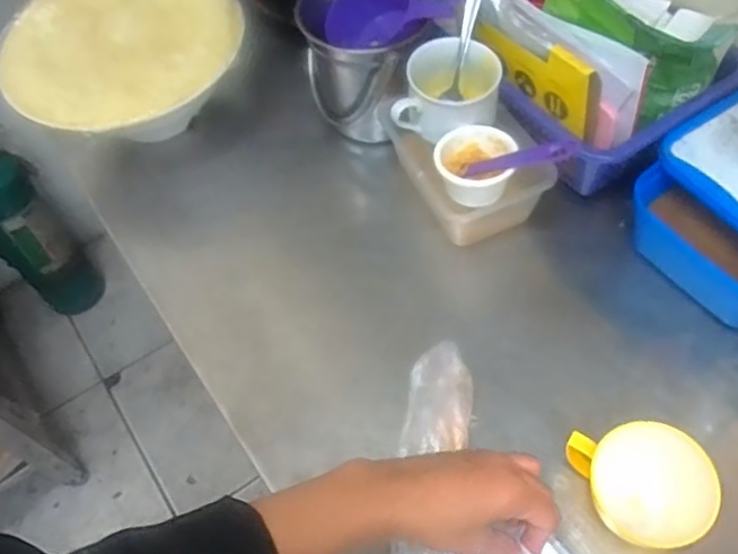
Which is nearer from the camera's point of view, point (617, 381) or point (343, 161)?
point (617, 381)

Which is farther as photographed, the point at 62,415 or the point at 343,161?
the point at 62,415

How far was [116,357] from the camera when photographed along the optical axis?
5.059ft

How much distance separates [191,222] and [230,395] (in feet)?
0.68

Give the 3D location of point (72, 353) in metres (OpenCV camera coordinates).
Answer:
(-0.699, 0.182, 1.626)

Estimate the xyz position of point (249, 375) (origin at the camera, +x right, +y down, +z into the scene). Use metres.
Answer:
(-0.105, 0.087, 0.599)

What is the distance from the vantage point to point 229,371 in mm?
603

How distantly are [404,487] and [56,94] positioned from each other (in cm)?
50.9

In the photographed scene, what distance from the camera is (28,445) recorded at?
3.926ft

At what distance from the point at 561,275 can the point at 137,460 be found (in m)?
1.11

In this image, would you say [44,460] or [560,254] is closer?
[560,254]

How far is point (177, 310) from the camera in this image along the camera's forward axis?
2.109 ft

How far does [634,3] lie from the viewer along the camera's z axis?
0.69m

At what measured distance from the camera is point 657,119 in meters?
0.62

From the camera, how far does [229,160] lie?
765 millimetres

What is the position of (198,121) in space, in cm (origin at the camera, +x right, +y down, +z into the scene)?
(-20.1, -18.3, 80.7)

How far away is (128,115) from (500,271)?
380 millimetres

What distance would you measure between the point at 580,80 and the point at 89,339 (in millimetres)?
1337

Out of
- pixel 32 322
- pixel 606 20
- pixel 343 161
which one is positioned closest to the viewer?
pixel 606 20

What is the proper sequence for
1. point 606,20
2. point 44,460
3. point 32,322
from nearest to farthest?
1. point 606,20
2. point 44,460
3. point 32,322

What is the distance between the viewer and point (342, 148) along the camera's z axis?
75.9 centimetres

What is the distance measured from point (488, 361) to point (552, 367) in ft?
0.18

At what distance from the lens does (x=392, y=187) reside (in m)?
0.71
